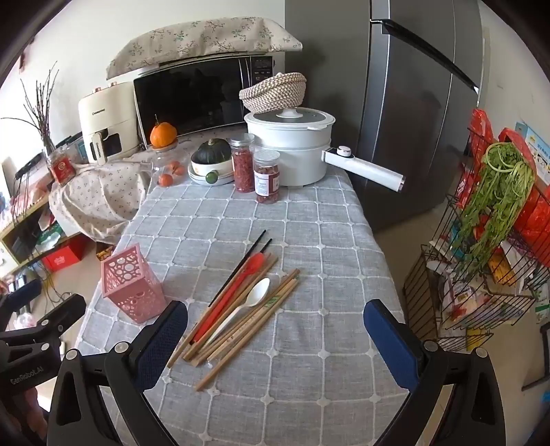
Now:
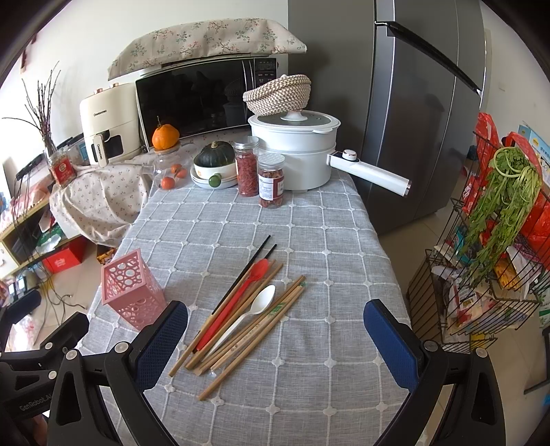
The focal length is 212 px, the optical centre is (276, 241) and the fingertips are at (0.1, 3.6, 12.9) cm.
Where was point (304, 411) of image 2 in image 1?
[297, 402]
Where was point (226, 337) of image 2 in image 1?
[222, 328]
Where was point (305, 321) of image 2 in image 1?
[299, 313]
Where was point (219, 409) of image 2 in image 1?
[215, 399]
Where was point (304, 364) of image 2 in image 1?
[298, 355]
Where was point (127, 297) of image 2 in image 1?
[126, 291]
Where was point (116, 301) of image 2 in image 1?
[116, 294]
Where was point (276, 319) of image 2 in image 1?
[271, 311]
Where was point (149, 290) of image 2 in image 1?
[147, 284]
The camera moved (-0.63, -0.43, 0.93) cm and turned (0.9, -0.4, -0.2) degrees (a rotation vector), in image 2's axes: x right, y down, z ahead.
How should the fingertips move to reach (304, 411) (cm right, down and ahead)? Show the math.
In image 1: (297, 402)
Lens distortion: too large to triangulate
Estimated depth ≈ 19.7 cm
Right of the camera ≈ 3.4 cm
Down from the camera ≈ 21.0 cm
From the fingertips = (right, down, depth) - fingertips = (3.4, 21.0, 19.7) - (0.1, 3.6, 12.9) = (3.3, 17.4, 6.8) cm
Would the fingertips close on that exact spot? no
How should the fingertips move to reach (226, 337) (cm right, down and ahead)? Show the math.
In image 1: (222, 328)
Lens distortion: small
Without the rotation = (222, 328) rotated by (-0.9, 0.4, 0.2) degrees = (223, 332)
Disparity in y = 332 - 337 = -5 px, too small to triangulate
Estimated depth ≈ 26.9 cm
Right of the camera ≈ -7.1 cm
Down from the camera ≈ 13.4 cm
From the fingertips = (right, down, depth) - fingertips = (-7.1, 13.4, 26.9) - (0.1, 3.6, 12.9) = (-7.2, 9.8, 14.0) cm
Would the fingertips close on that exact spot? no
